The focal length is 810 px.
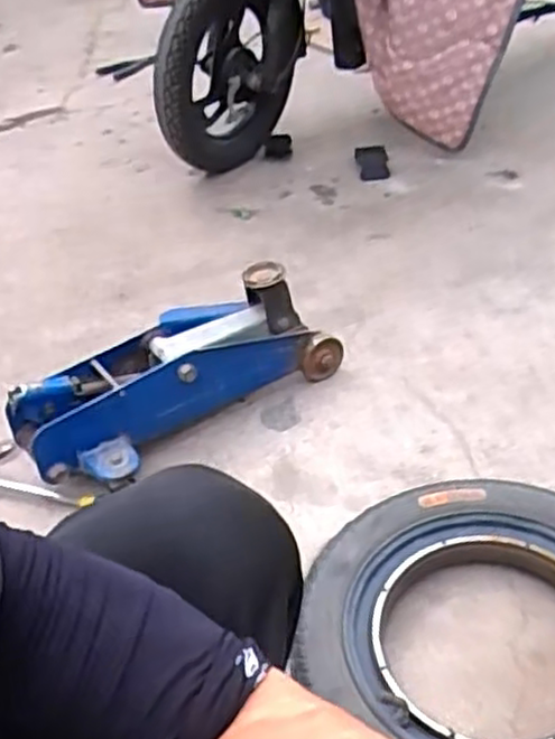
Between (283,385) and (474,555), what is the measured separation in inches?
14.70

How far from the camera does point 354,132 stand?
5.741 ft

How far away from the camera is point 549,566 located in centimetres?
76.3

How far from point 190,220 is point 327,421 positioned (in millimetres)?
604

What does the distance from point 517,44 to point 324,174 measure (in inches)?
35.30

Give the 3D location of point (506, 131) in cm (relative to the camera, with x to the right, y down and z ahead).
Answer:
(48.7, -50.6, 173.1)

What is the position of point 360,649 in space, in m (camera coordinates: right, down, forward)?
(0.074, 0.251, 0.708)

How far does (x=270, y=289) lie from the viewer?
1.01m

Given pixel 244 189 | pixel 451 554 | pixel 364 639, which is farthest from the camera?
pixel 244 189

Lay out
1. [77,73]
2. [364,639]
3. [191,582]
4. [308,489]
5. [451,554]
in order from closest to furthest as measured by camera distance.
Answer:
[191,582], [364,639], [451,554], [308,489], [77,73]

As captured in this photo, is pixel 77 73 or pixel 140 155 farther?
pixel 77 73

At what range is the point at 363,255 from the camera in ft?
4.41

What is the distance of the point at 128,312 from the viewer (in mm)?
1235

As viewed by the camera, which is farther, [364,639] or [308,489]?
[308,489]

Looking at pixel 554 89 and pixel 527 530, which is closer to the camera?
pixel 527 530

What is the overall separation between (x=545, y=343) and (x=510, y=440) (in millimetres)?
208

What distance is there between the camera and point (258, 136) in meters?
1.65

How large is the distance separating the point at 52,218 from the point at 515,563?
42.89 inches

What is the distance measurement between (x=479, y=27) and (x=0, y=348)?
1.00 metres

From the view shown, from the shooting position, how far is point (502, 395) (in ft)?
3.37

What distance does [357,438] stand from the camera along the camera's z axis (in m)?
0.98

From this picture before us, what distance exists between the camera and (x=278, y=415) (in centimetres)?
102.6

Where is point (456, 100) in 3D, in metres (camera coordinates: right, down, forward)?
(0.338, -0.506, 1.537)
